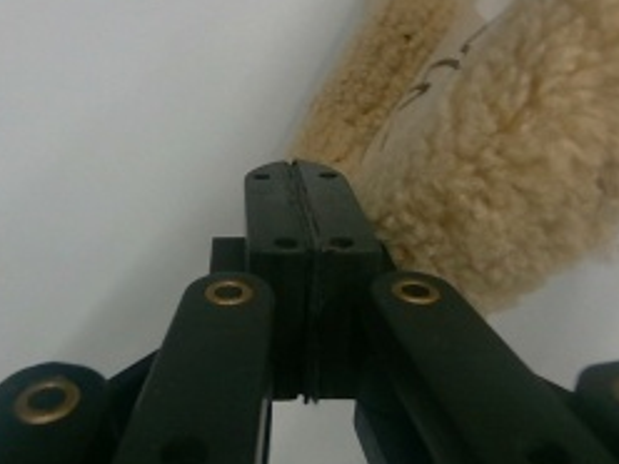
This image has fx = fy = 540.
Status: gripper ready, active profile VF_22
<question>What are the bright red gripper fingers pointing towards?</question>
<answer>The gripper fingers are black, not bright red, and they point towards a fuzzy tan item.</answer>
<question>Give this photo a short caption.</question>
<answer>Closed gripper beside fuzzy tan material</answer>
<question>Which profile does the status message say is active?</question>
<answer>The active profile is VF_22.</answer>
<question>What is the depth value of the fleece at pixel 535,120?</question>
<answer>About 10.7 centimeters.</answer>
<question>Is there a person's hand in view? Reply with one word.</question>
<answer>No</answer>
